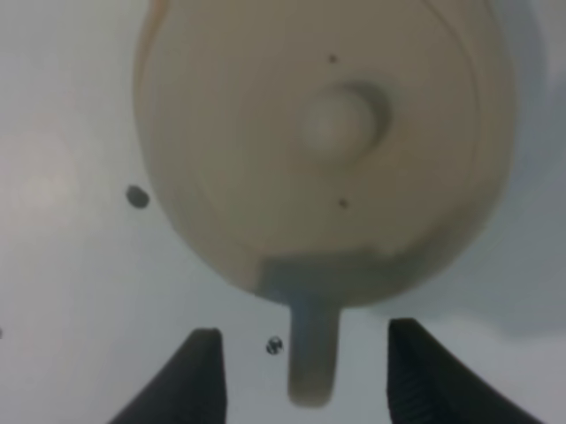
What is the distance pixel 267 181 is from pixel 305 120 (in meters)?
0.024

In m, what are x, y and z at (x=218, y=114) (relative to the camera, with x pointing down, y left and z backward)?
(-0.032, 0.021, -0.174)

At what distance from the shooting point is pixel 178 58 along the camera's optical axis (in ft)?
0.560

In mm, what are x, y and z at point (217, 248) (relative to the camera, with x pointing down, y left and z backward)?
(13, 24, -188)

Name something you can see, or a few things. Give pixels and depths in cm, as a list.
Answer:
- teapot [319, 132]: 17.2 cm

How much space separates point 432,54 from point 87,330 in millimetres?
153

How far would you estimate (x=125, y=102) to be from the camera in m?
0.178

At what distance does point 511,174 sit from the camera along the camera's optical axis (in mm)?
183

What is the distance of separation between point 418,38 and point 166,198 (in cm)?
9.7

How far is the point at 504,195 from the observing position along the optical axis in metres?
0.185

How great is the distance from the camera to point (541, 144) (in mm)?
181

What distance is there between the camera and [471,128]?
0.574 ft

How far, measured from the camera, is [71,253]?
0.628 ft

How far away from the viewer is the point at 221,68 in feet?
0.558
